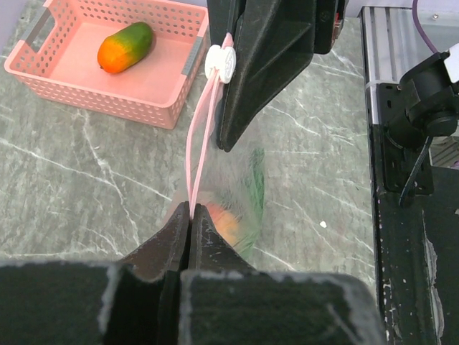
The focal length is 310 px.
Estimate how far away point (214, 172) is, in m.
0.18
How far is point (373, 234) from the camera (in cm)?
45.6
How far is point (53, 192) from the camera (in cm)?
49.8
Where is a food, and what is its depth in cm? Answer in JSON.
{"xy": [125, 47], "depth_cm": 53.8}
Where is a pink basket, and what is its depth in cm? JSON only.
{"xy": [150, 79], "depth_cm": 56.9}
